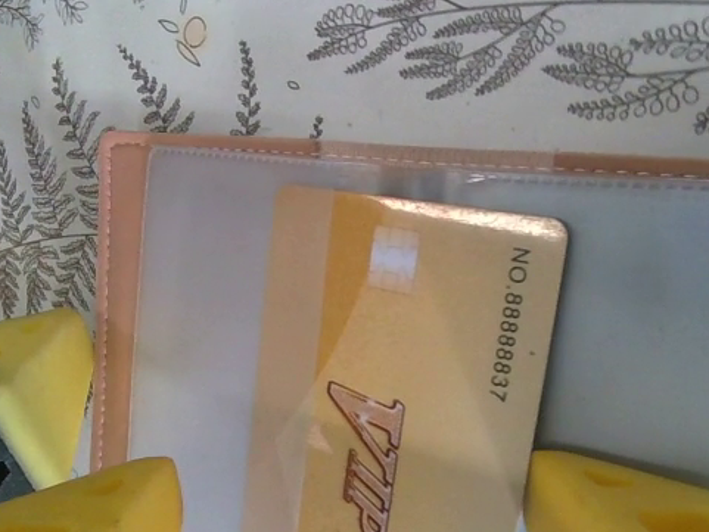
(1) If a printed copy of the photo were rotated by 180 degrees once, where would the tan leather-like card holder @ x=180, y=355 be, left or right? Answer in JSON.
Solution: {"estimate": "right"}
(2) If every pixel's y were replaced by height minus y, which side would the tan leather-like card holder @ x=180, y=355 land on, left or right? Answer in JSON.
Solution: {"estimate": "left"}
